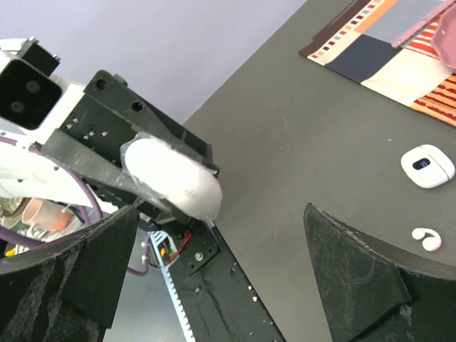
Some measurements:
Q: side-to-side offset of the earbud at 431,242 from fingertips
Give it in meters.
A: right by 0.227 meters
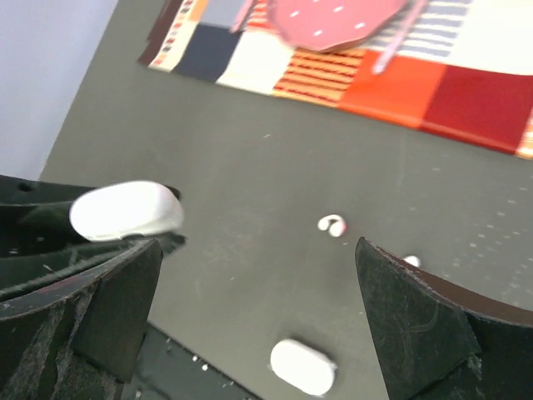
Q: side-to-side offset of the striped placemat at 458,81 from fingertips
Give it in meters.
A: right by 0.208 meters
